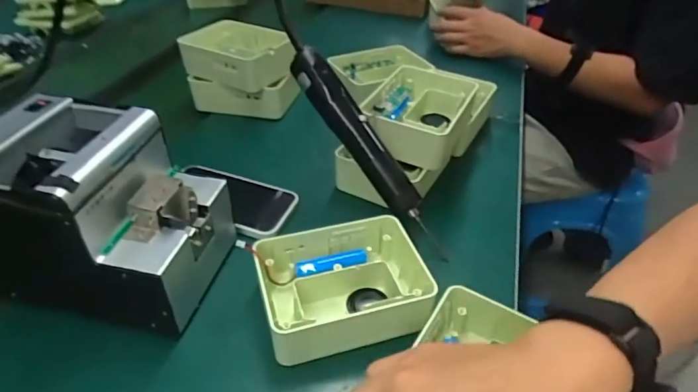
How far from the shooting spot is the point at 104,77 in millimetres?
1073

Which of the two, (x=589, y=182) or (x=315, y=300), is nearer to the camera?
(x=315, y=300)

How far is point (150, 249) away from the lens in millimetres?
375

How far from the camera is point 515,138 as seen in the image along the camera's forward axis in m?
0.690

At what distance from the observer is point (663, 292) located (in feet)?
0.998

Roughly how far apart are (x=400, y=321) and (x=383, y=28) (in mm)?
772

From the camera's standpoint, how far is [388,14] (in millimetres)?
1065

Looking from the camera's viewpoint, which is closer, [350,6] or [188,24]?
[350,6]

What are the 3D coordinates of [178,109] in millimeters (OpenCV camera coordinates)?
(-254, -129, 708)

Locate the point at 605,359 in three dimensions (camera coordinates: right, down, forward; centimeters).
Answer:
(13.2, 8.4, 24.5)

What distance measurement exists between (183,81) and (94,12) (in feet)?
1.471

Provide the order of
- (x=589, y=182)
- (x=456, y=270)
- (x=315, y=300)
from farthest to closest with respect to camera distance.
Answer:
(x=589, y=182) → (x=456, y=270) → (x=315, y=300)

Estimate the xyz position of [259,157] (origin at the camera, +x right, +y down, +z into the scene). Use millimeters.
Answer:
(-127, -55, 675)

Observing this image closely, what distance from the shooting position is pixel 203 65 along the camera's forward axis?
65.6 cm

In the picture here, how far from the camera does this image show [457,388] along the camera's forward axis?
0.768 feet

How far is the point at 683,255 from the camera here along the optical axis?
31.7cm

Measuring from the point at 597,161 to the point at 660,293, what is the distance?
700 mm

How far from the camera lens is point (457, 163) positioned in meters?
0.636

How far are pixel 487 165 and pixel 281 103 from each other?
0.301m

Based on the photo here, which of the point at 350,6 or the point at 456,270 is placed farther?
the point at 350,6

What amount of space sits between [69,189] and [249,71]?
0.346m

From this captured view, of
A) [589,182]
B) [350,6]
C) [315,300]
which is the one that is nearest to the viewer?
[315,300]

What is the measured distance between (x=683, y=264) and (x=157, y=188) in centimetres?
39.3
